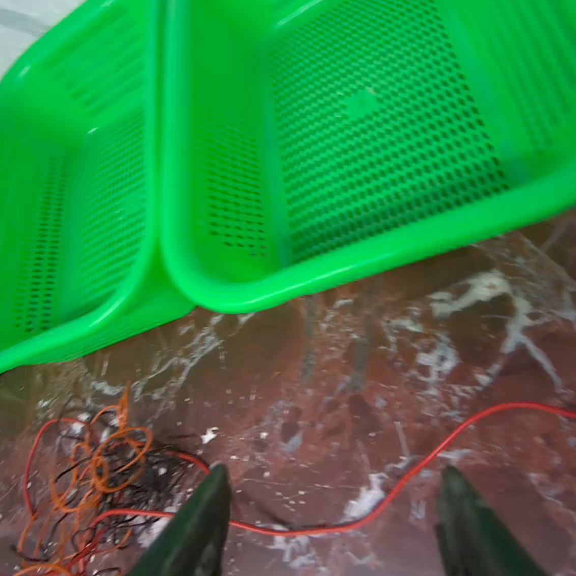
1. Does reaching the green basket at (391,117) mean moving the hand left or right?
right
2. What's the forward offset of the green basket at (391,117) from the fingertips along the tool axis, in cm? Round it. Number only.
26
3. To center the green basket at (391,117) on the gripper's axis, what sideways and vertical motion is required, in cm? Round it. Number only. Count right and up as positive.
6, 7
